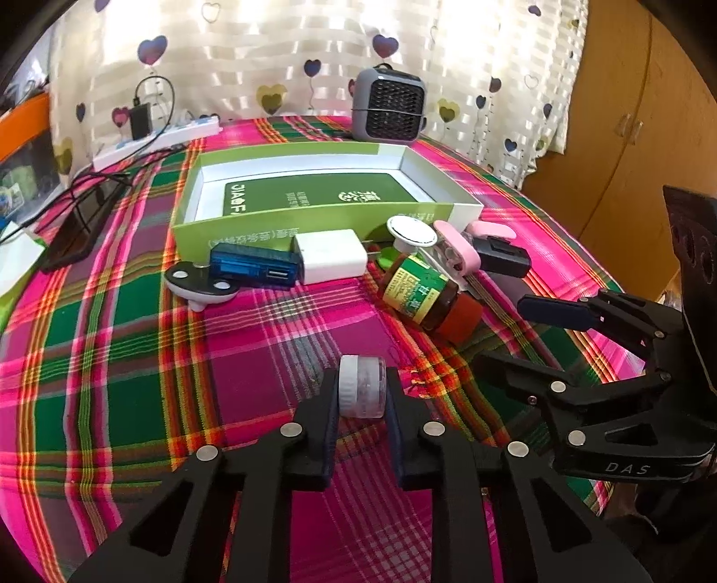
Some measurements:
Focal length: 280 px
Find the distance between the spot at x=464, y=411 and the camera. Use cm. 12.7 centimeters
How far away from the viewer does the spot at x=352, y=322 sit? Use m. 0.155 meters
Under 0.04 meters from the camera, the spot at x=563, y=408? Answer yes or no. no
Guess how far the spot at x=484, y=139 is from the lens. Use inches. 30.2 inches
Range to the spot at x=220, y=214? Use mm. 202 millimeters
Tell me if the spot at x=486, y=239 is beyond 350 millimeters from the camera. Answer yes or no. no
